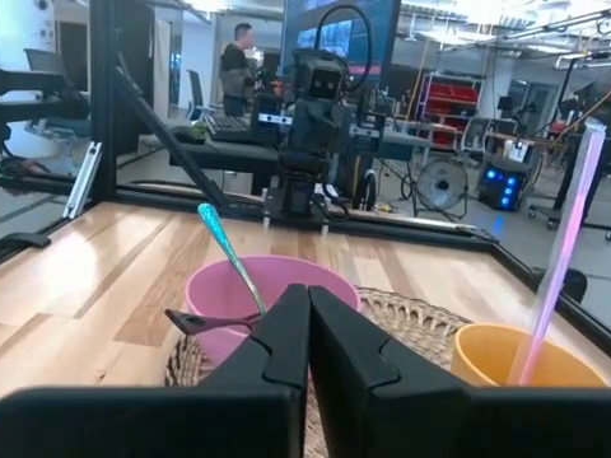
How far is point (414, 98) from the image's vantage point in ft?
15.80

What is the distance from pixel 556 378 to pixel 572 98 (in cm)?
543.0

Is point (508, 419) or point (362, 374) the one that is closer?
point (508, 419)

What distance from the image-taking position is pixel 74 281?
0.46 m

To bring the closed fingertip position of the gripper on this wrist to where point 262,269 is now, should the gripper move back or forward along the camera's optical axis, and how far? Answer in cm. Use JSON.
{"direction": "forward", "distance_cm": 30.7}

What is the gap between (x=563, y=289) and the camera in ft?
2.07

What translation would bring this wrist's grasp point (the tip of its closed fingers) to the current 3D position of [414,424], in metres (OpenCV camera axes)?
(0.011, 0.003, -0.063)

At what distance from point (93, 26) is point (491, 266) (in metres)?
0.78

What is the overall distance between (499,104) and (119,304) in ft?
17.53

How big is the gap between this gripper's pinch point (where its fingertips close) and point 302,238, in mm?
612

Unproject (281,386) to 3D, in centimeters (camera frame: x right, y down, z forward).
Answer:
(-0.3, 2.2, 5.7)

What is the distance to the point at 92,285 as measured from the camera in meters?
0.46

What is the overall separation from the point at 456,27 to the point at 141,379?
535.8 centimetres

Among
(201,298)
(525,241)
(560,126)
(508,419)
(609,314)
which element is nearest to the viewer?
(508,419)

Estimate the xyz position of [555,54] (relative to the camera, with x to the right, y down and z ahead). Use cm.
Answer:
(278.3, -196.1, 484.9)

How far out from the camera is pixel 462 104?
4863mm

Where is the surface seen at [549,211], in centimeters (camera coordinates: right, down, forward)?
(264.2, -18.7, 472.5)

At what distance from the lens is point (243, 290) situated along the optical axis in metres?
0.41

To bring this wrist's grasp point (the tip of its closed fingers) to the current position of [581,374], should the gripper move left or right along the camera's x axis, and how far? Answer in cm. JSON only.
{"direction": "right", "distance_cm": 15.8}

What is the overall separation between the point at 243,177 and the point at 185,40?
3.83 meters

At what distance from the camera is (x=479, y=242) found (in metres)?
0.79

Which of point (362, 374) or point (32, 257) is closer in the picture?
point (362, 374)

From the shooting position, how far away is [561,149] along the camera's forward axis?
476.9 centimetres

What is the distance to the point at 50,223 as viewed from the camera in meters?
0.61

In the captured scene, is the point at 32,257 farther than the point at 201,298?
Yes

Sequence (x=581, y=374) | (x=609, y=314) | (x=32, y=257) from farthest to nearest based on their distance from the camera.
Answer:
(x=609, y=314)
(x=32, y=257)
(x=581, y=374)

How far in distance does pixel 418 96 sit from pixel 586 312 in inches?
183.25
